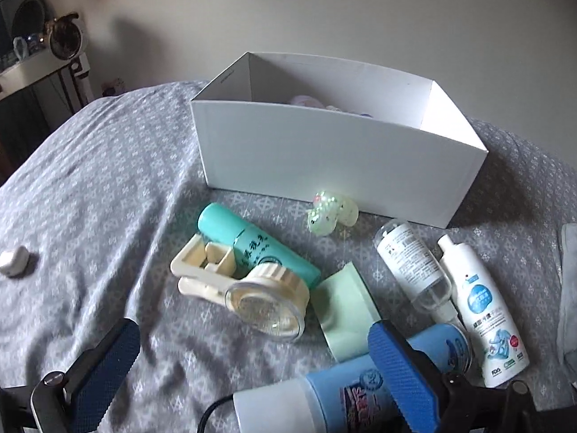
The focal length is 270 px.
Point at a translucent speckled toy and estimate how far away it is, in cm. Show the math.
Pixel: (330, 213)
Edge pixels: (328, 234), (337, 194)
Size in the image = √((337 − 328)² + (234 − 194)²) = 41 px
Physical size ≈ 4.0 cm
Depth = focal length × physical size / size in the image = 270 × 4.0 / 41 = 26.3 cm
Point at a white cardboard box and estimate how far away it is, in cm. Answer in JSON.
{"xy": [325, 159], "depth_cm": 23.4}
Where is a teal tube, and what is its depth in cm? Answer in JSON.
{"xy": [255, 243], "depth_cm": 23.2}
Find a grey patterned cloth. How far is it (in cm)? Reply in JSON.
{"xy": [85, 194], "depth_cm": 33.4}
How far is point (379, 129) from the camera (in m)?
0.192
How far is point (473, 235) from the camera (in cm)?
24.9
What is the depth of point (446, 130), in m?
0.257
